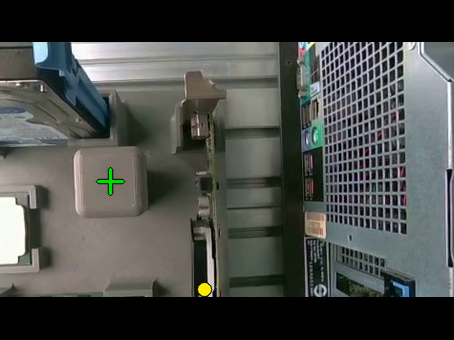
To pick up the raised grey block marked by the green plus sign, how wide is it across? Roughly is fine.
Around 3 centimeters
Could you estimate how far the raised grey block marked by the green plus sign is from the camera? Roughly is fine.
Around 15 centimeters
